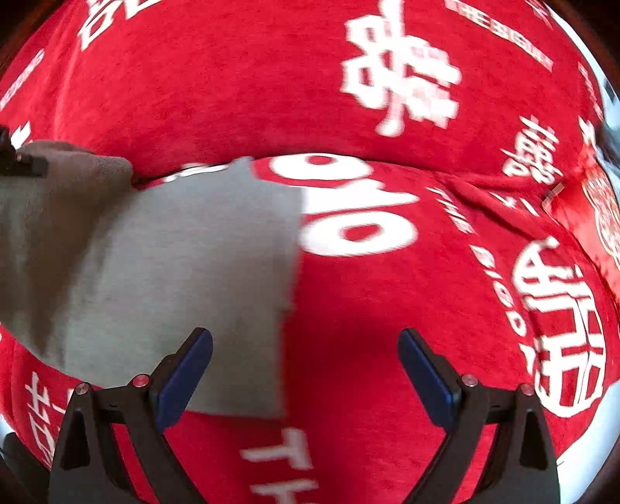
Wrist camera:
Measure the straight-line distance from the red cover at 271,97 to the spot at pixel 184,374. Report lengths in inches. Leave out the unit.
11.7

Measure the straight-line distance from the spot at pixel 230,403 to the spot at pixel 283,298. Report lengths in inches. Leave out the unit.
3.4

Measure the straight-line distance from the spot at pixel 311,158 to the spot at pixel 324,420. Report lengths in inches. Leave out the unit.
11.8

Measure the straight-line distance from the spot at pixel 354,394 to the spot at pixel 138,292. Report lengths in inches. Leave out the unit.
7.7

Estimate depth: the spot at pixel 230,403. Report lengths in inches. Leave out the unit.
5.3

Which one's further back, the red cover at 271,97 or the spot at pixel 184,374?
red cover at 271,97

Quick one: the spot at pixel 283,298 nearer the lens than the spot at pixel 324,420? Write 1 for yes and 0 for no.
0

